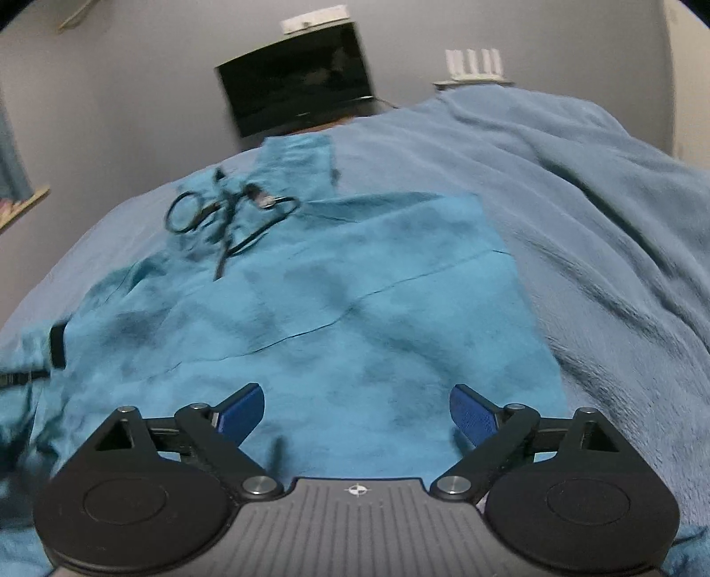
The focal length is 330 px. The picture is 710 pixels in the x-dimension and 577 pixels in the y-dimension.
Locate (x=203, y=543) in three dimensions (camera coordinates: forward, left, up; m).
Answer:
(0.038, 0.025, -0.037)

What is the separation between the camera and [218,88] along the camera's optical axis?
1.508m

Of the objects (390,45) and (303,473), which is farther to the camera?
(390,45)

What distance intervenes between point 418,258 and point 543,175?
0.236 meters

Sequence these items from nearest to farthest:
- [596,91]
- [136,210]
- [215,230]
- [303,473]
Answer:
[303,473]
[215,230]
[136,210]
[596,91]

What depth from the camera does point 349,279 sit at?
0.902 ft

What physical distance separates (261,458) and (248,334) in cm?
12.1

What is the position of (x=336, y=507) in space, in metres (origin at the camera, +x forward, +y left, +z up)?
(0.052, 0.004, -0.035)

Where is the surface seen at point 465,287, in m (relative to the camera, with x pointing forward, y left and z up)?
(0.225, -0.074, 0.017)

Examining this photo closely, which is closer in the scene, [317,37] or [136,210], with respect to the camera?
[136,210]

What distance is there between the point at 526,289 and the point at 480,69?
5.428 ft

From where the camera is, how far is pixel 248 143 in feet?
5.663

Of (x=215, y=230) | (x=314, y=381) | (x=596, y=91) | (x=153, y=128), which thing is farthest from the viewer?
(x=153, y=128)

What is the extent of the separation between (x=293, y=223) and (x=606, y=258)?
13.40 inches

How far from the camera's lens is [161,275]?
394 millimetres

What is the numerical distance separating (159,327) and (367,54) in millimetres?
1668

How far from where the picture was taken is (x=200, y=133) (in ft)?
5.576

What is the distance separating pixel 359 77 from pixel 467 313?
1617mm

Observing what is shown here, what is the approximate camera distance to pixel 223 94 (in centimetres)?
153.6

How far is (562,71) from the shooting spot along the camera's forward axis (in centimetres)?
113.7

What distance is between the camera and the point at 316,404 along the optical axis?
0.203 m

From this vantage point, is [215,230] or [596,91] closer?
[215,230]

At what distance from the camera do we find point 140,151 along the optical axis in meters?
1.753
